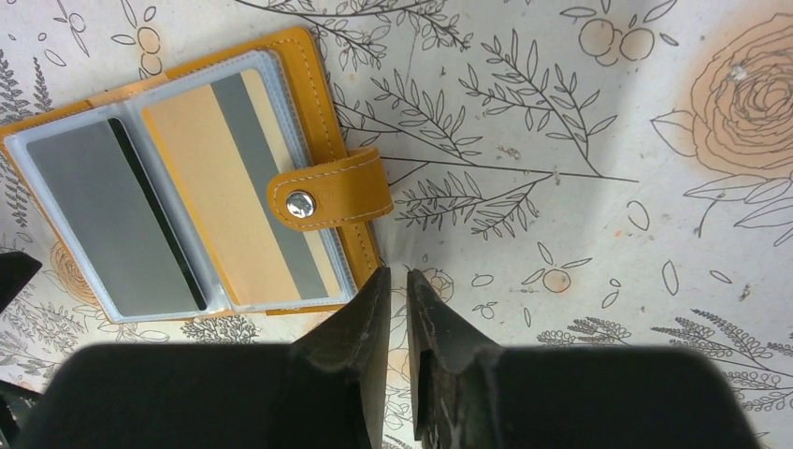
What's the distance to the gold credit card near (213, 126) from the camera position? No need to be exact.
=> roughly 5 inches
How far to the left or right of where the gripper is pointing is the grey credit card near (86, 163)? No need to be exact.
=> 5 inches left
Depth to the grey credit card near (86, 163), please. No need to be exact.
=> roughly 6 inches
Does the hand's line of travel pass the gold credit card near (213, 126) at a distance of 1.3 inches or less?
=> no
